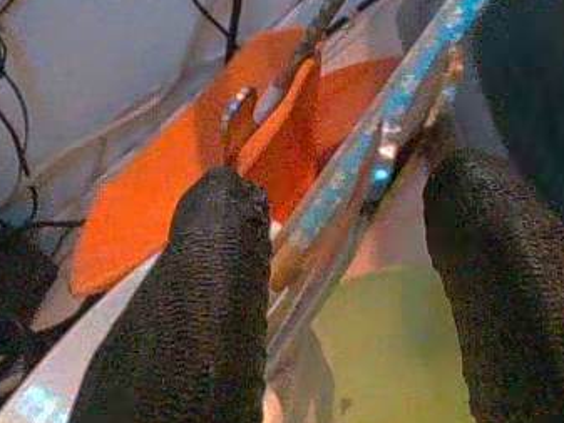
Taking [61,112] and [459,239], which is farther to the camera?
[61,112]

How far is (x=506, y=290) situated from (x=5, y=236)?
622 mm

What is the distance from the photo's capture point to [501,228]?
0.077 m

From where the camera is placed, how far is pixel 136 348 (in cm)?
6.7

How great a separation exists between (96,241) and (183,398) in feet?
1.181

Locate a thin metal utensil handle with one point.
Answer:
(404, 104)

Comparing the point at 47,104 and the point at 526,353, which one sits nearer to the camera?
the point at 526,353

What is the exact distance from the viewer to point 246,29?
1.738 feet

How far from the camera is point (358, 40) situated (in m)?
0.474

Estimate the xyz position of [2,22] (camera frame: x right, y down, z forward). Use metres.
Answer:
(-0.231, -0.156, 0.544)

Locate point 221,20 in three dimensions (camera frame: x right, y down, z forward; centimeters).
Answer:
(-4.8, -14.9, 51.6)

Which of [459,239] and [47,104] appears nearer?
[459,239]

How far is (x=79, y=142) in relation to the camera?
1.957 feet

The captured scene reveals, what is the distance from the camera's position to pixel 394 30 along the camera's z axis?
0.435 m

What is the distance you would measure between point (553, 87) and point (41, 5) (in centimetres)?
39.4

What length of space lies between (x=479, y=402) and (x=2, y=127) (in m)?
0.603

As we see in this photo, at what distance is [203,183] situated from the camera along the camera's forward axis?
0.317 feet

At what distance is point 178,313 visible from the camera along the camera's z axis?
0.230ft
